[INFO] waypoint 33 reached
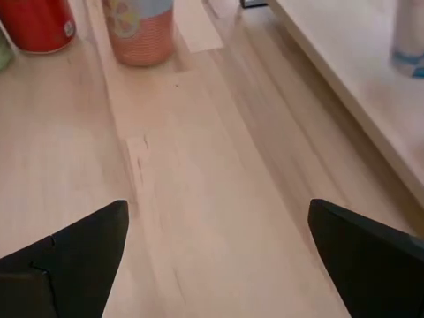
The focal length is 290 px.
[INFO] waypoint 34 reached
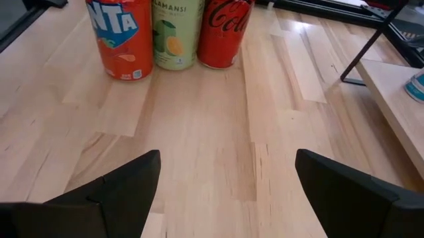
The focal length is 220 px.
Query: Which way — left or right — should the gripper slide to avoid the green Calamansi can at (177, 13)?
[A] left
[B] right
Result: B
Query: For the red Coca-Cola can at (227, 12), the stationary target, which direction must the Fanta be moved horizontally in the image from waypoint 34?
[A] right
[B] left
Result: A
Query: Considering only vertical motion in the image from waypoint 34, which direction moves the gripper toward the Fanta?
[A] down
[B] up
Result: B
